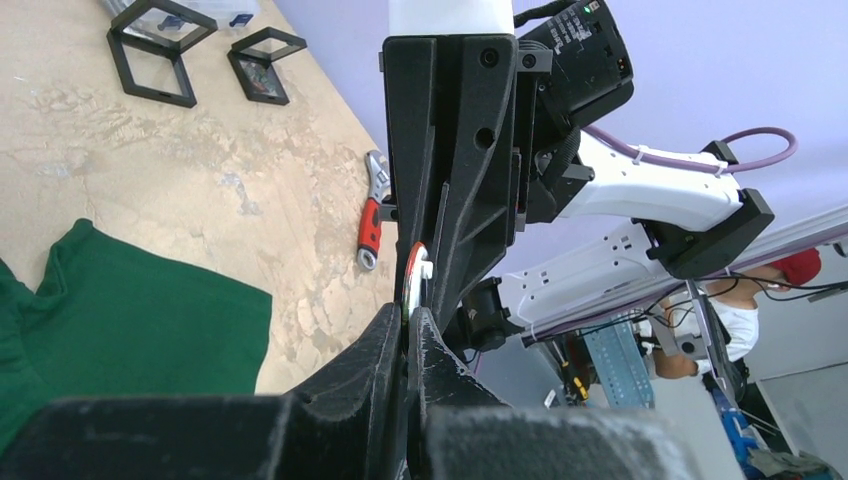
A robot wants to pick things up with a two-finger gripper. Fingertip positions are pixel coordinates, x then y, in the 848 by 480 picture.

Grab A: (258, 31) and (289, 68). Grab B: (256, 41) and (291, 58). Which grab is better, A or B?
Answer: A

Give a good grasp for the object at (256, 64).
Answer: [[250, 26], [286, 69]]

